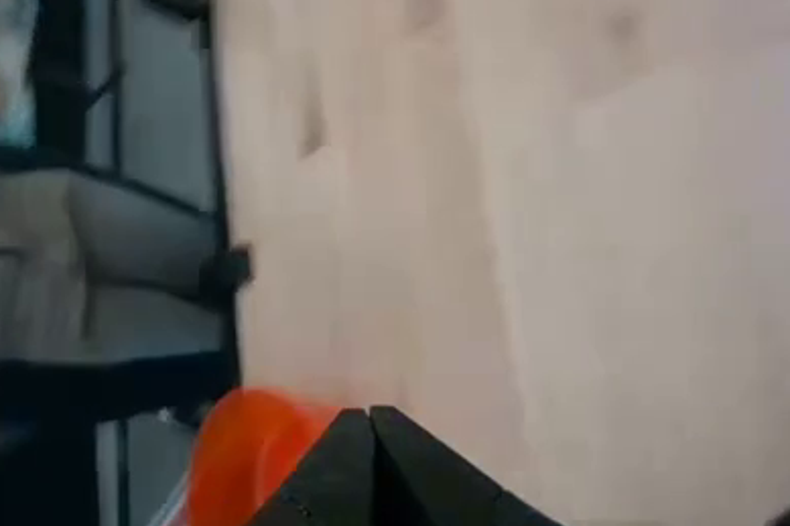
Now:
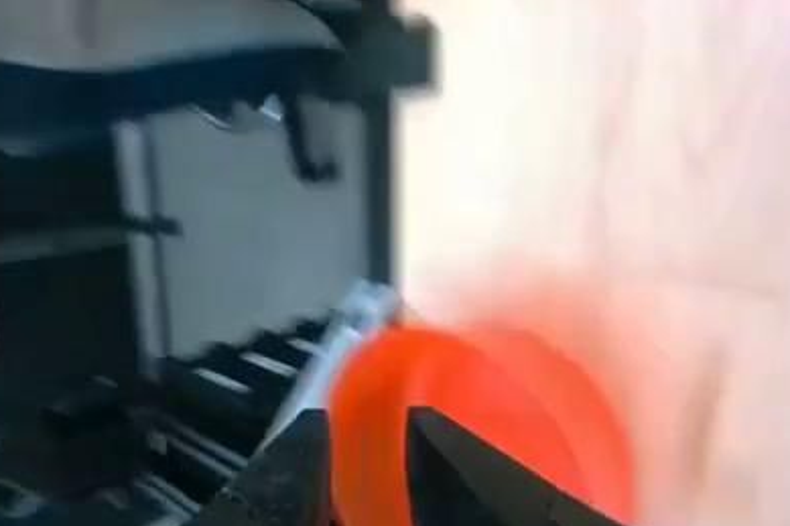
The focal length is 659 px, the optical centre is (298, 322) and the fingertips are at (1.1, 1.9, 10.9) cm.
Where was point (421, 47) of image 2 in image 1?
[245, 260]
